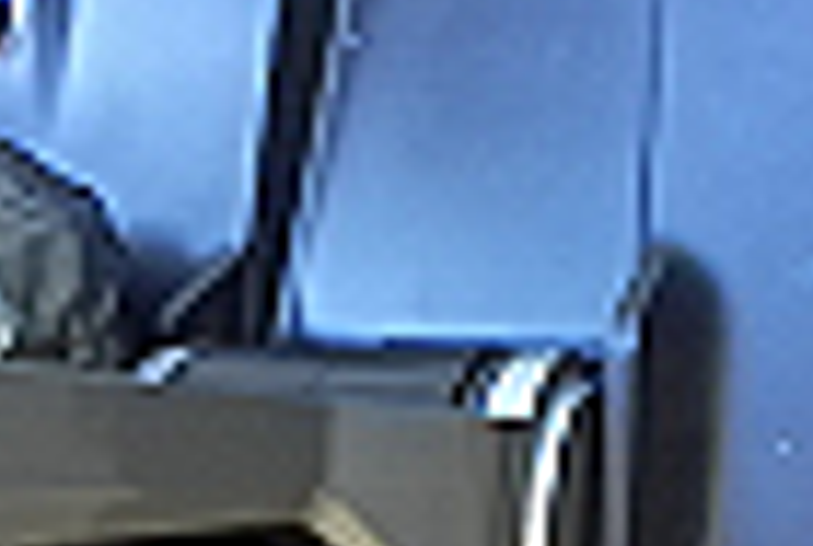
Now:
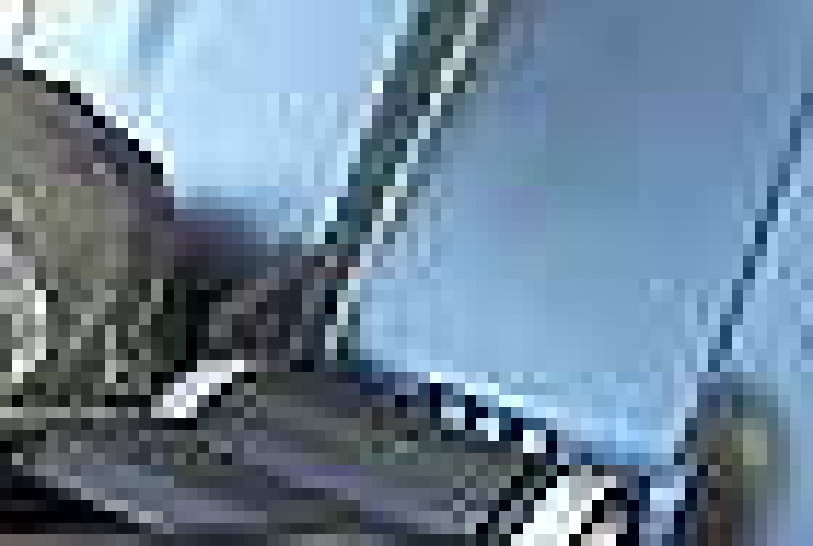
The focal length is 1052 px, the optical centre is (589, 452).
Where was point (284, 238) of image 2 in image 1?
[215, 238]
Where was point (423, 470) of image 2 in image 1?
[384, 377]
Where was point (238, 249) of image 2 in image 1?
[176, 267]
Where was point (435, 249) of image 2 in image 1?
[356, 222]
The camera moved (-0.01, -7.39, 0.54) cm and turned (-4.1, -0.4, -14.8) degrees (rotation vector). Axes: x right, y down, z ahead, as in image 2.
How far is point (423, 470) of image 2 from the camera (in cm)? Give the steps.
In image 1: (384, 377)
Lens distortion: small
Corrected for the turn = (384, 377) rotated by (4.1, 0.4, 14.8) degrees = (426, 252)
Shift in y = 252 − 470 = -218 px
Pixels from centre = 252 − 452 = -200 px
Depth = (focal length × move down − pixels from centre × move ahead) / shift = (1052 × (-7.39) − (-200) × 0.54) / (-218) = (-7774.28 − (-108)) / (-218) = -7666.28 / (-218) = 35.2 cm
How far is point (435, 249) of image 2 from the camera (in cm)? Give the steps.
In image 1: (356, 222)
Lens distortion: small
Corrected for the turn = (356, 222) rotated by (4.1, 0.4, 14.8) degrees = (436, 90)
Shift in y = 90 − 249 = -159 px
Pixels from centre = 90 − 452 = -362 px
Depth = (focal length × move down − pixels from centre × move ahead) / shift = (1052 × (-7.39) − (-362) × 0.54) / (-159) = (-7774.28 − (-195.48)) / (-159) = -7578.8 / (-159) = 47.7 cm
